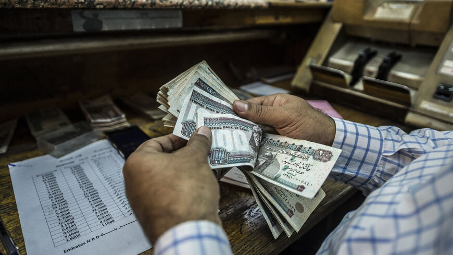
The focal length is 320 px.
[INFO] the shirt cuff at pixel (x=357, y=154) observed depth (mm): 430
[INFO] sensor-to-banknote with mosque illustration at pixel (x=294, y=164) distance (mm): 387
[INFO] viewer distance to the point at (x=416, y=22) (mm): 625
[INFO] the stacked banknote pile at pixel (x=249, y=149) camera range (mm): 387
